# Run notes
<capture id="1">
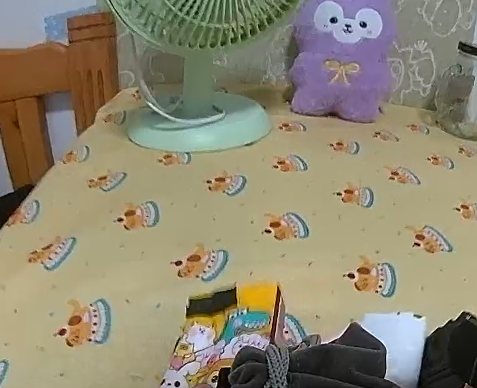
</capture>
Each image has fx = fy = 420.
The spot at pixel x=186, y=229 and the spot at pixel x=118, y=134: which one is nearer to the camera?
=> spot at pixel x=186, y=229
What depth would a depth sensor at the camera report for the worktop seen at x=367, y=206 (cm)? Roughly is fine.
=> 36
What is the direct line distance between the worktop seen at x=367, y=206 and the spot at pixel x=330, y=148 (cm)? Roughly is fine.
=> 13
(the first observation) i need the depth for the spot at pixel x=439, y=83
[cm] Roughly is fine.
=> 57
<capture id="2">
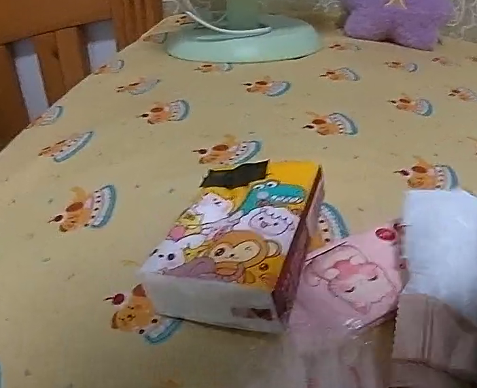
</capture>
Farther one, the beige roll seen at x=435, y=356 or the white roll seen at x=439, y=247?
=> white roll
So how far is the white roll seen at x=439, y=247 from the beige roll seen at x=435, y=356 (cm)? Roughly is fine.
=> 5
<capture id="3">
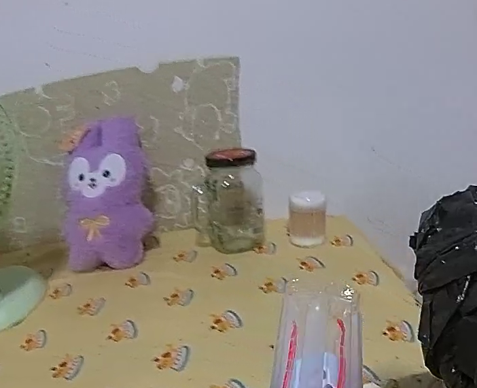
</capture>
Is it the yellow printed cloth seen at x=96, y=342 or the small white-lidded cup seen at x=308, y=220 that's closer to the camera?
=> yellow printed cloth
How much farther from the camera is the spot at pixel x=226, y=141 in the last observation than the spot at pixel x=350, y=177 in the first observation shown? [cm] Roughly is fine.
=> 27
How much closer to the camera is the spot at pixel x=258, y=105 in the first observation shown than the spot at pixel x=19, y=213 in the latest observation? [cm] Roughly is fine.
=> 13
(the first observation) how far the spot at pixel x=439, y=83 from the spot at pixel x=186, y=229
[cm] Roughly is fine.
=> 47
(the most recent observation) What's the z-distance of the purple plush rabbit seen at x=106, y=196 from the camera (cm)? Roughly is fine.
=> 58
